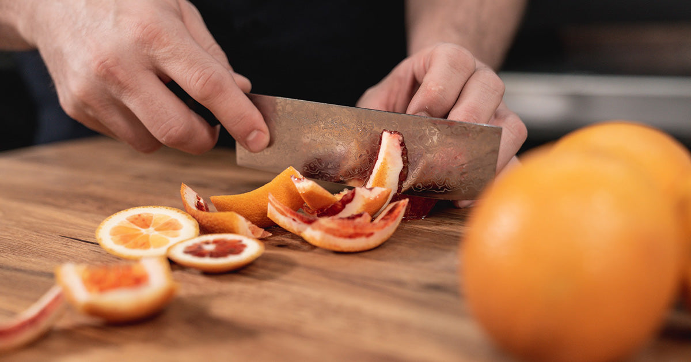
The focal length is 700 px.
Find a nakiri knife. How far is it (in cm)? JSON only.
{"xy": [358, 147], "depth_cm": 45.6}
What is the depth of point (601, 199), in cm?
26.3
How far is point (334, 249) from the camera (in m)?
0.383
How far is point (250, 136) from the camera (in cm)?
47.5
